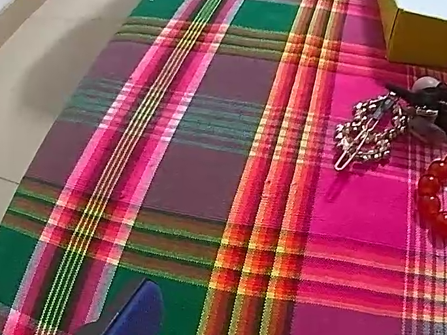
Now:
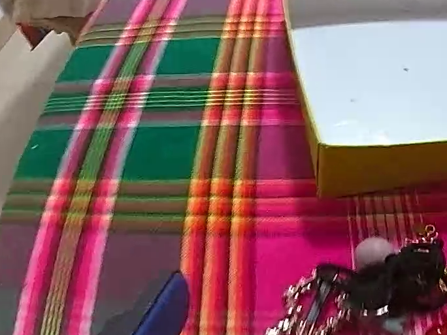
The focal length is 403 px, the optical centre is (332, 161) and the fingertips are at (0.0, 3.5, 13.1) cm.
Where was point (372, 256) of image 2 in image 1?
[426, 84]
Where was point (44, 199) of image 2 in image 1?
[159, 30]
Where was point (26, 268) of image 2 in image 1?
[132, 71]
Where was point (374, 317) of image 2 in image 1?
[423, 126]
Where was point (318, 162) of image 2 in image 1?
[393, 25]
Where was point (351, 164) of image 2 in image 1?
[415, 37]
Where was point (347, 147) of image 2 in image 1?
[416, 14]
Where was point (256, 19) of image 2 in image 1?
out of view
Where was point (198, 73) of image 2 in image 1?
out of view
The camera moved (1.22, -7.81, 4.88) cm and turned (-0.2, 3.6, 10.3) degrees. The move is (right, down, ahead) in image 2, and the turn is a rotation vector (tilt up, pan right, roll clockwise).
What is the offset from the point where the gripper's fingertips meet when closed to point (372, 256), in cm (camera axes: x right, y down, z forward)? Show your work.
In image 1: (426, 84)
Lens distortion: small
Without the rotation = (426, 84) rotated by (0.2, -3.6, -10.3) degrees = (385, 70)
Shift in y = 70 - 256 = -186 px
Pixels from centre = 70 - 161 = -91 px
Depth = (focal length * move down - pixels from centre * move ahead) / shift = (403 * (-7.81) - (-91) * 4.88) / (-186) = (-3147.43 - (-444.08)) / (-186) = -2703.35 / (-186) = 14.5 cm
Right of the camera = (x - centre x) * depth / focal length = (372 - 332) * 14.5 / 403 = 1.4 cm
Down from the camera = (y - centre y) * depth / focal length = (256 - 161) * 14.5 / 403 = 3.4 cm
Offset = (right, down, depth) - fingertips = (1.4, 3.4, 14.5) - (0.0, 3.5, 13.1) = (1.4, -0.1, 1.4) cm
Between the fingers? maybe
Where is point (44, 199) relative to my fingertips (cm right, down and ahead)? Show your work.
In image 1: (159, 30)
Lens distortion: too large to triangulate
Depth by eye ≈ 16.2 cm
Right of the camera ≈ -14.3 cm
Down from the camera ≈ 1.9 cm
Offset = (right, down, depth) - fingertips = (-14.3, 1.9, 16.2) - (0.0, 3.5, 13.1) = (-14.3, -1.6, 3.1) cm
Between the fingers? no
